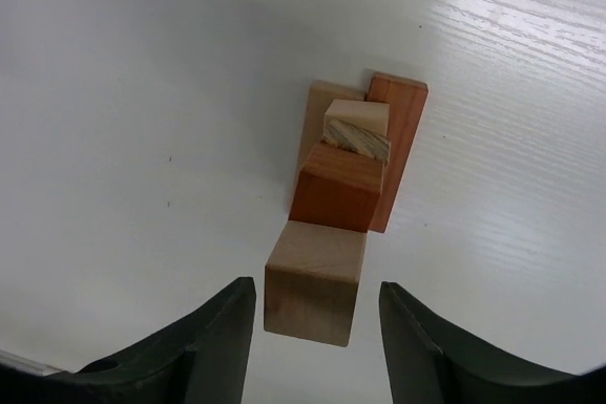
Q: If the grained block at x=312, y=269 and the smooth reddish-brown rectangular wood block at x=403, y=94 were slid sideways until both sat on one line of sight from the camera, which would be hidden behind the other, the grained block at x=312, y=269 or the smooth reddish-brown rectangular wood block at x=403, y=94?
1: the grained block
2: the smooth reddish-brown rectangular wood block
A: 2: the smooth reddish-brown rectangular wood block
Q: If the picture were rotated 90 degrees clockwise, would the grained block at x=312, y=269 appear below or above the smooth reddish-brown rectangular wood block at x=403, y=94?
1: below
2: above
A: 2: above
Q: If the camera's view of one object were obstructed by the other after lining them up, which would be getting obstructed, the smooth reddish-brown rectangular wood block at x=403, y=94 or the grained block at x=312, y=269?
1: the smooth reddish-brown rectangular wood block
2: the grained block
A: 1: the smooth reddish-brown rectangular wood block
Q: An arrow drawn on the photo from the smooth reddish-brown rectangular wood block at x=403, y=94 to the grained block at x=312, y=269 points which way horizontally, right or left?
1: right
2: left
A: 2: left
